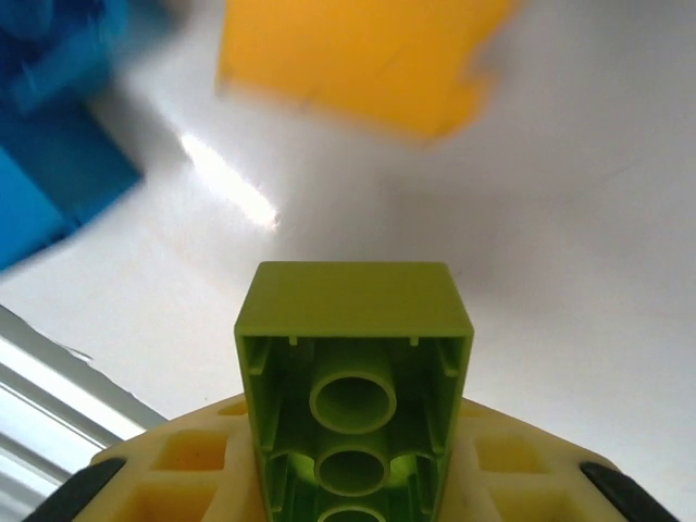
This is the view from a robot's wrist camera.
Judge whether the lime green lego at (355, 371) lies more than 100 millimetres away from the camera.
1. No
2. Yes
1
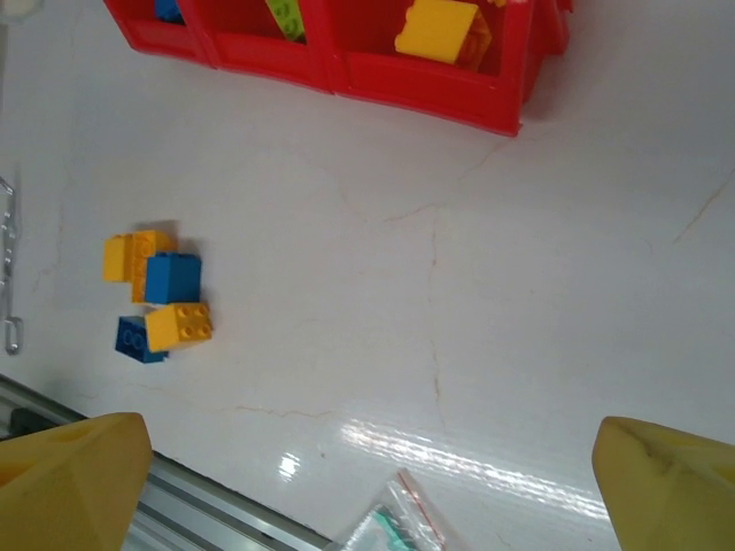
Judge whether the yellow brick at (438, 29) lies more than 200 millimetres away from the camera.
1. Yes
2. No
1
